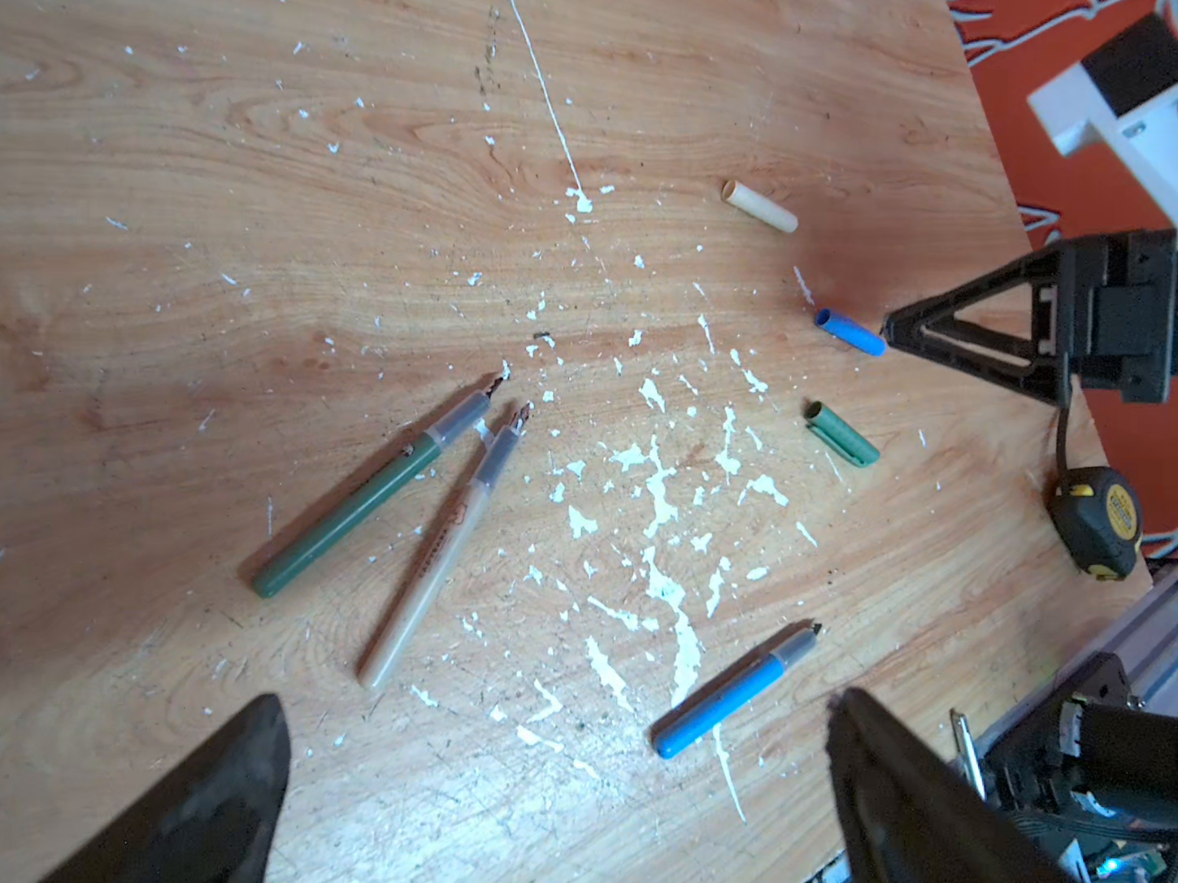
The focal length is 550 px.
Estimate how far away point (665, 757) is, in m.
0.246
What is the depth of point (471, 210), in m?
0.272
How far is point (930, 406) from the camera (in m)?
0.414
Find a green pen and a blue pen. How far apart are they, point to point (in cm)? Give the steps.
Green pen: at (444, 432), depth ≈ 23.2 cm
Blue pen: at (688, 723), depth ≈ 25.2 cm
Offset in the image plane ≈ 16.6 cm
Depth offset = 25.2 − 23.2 = 2.0 cm
Total distance = √(offset in the image plane² + depth offset²) = √(16.6² + 2.0²) = 16.7 cm
